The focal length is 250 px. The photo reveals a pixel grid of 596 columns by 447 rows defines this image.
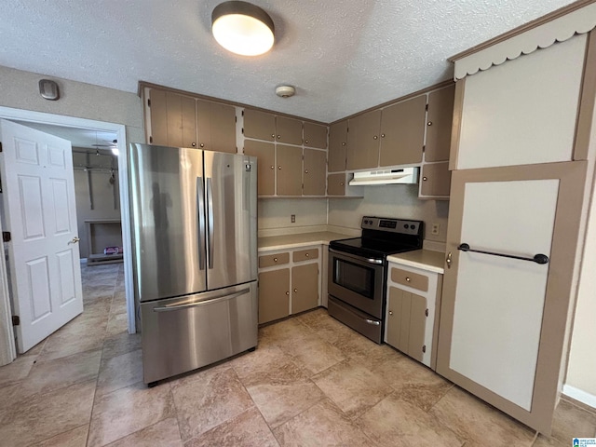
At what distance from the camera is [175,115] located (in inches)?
92.9

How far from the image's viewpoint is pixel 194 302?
6.61 feet

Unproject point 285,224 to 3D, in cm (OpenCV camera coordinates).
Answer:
(-18, 2, 351)

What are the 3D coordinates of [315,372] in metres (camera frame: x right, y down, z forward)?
(0.15, 1.25, 2.11)

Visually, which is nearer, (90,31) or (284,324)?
(90,31)

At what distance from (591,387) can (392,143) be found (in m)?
2.39

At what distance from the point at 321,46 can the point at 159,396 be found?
8.94 ft

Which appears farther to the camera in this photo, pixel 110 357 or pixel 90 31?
pixel 110 357

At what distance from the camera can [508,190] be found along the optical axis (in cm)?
157

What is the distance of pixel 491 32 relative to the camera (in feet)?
4.85

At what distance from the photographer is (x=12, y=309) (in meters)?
2.24

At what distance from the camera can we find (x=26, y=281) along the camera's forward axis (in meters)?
2.36

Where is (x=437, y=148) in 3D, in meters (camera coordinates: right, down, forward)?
(1.23, -0.66, 2.21)

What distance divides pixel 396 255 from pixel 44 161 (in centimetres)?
369

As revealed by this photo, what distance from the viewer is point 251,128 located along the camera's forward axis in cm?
280

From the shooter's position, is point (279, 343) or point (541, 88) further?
point (279, 343)

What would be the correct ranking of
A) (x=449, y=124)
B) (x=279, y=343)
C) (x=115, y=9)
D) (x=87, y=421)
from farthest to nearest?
(x=279, y=343), (x=449, y=124), (x=87, y=421), (x=115, y=9)

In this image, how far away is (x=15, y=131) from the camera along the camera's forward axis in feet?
7.38

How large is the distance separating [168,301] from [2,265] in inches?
61.1

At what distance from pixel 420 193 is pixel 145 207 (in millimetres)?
2314

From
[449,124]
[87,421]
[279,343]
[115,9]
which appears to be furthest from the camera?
[279,343]

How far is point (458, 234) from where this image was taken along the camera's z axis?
1831mm

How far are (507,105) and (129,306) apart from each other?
364cm
